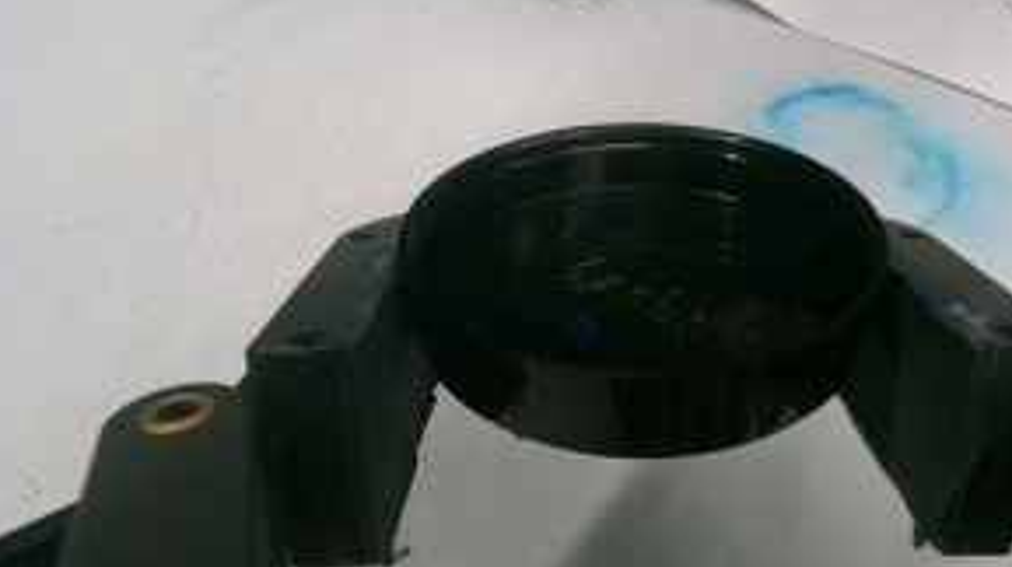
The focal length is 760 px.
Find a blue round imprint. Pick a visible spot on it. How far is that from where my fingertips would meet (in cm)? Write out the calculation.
Where the fingertips would meet: at (625, 289), depth ≈ 10.8 cm
Blue round imprint: at (831, 120), depth ≈ 17.8 cm
Forward = object depth − fingertip depth = 17.8 − 10.8 = 7.0 cm
Right of the fingertips ≈ 5.2 cm
Down from the fingertips ≈ -4.3 cm
Straight-line distance = √(forward² + right² + down²) = √(7.0² + 5.2² + (-4.3)²) = 9.7 cm
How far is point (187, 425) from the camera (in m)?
0.066
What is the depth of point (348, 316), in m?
0.073
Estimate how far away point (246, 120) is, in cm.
19.6
